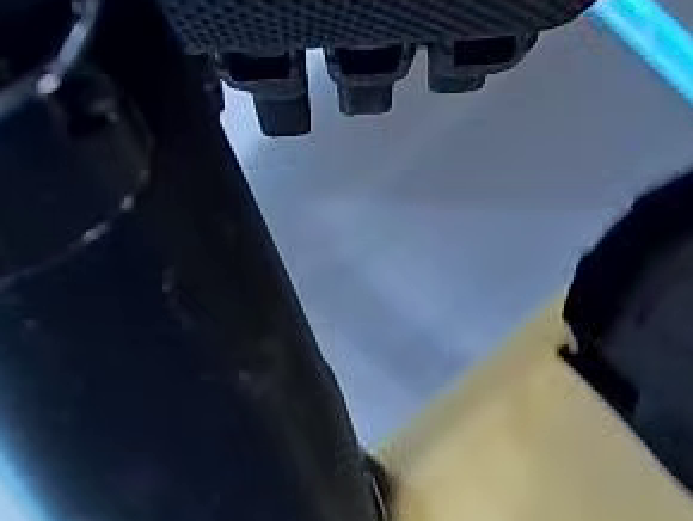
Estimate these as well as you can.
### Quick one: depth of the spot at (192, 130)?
62mm.

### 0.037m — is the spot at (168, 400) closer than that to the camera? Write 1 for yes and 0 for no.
0

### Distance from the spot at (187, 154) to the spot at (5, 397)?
27mm.

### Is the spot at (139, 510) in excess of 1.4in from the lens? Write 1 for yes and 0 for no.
1

